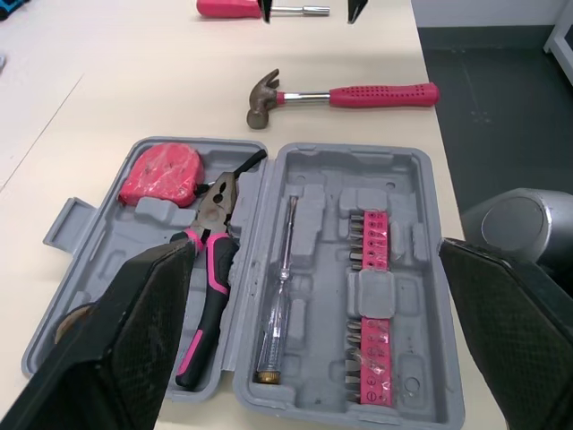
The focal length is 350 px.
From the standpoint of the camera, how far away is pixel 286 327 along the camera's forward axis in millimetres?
210

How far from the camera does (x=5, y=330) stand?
0.23 meters

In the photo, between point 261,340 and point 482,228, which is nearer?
point 261,340

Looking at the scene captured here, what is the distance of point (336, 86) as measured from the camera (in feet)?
1.17

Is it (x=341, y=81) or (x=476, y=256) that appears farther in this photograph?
(x=341, y=81)

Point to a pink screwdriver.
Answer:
(234,8)

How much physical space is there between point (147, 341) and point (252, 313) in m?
0.15

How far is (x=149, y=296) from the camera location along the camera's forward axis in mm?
68

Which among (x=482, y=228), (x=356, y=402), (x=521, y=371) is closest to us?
(x=521, y=371)

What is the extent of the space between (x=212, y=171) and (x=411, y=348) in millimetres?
196

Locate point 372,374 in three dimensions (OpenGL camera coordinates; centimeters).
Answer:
(4.4, -8.5, -18.9)

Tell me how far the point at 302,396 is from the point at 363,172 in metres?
0.17

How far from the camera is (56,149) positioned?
0.34 meters

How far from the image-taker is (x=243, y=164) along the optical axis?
0.932ft

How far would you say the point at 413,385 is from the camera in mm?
193

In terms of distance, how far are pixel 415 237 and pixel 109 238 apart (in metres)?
0.22

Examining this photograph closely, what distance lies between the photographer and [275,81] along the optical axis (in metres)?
0.36

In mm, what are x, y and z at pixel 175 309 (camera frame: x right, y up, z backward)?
(-27, -22, -82)
